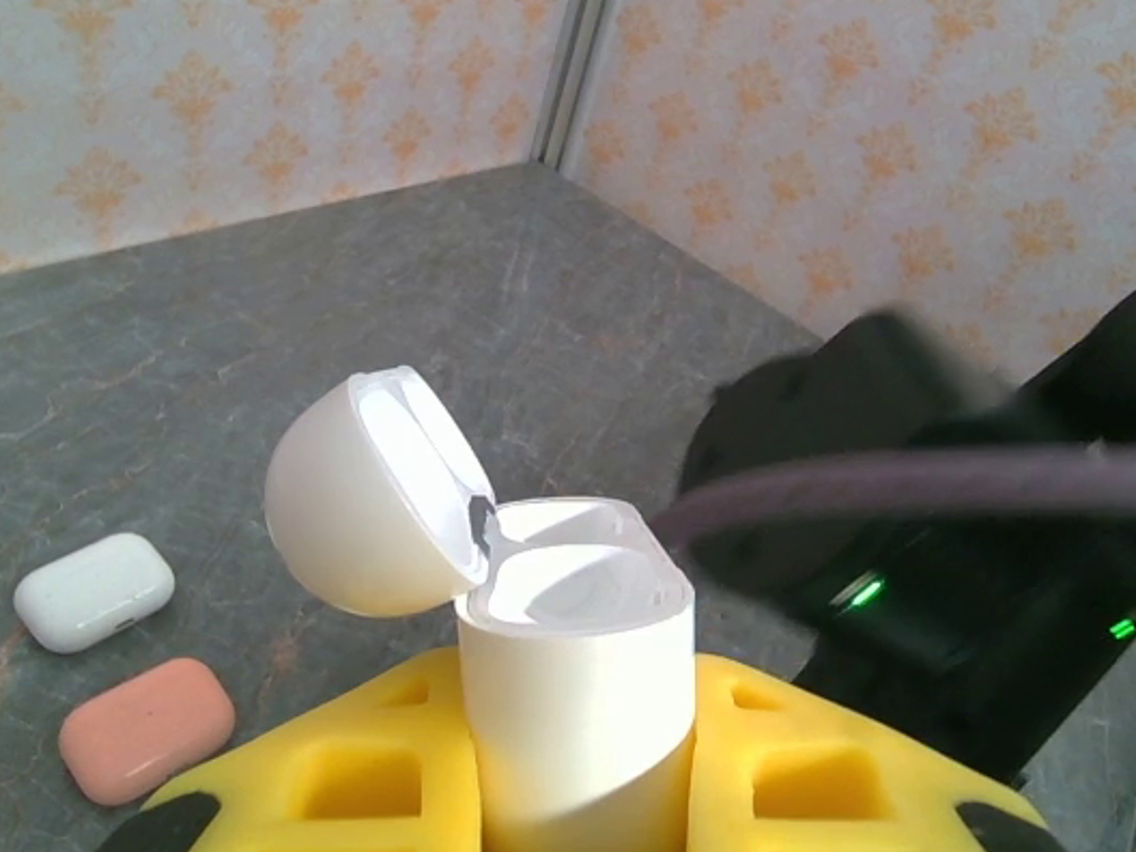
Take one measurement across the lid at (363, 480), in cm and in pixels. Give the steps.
Actual size ~ 1.9 cm
Edge pixels: (316, 402), (438, 605)
Size in pixels = sqrt((438 - 316)**2 + (605 - 402)**2) = 237 px
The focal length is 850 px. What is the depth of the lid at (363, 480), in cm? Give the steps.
Distance from the camera = focal length * actual size / size in pixels = 850 * 1.9 / 237 = 6.8 cm
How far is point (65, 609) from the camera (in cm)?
36.0
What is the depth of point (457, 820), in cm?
6.0
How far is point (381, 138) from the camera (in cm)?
77.2
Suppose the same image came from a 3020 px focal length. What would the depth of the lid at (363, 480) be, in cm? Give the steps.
Distance from the camera = focal length * actual size / size in pixels = 3020 * 1.9 / 237 = 24.2 cm
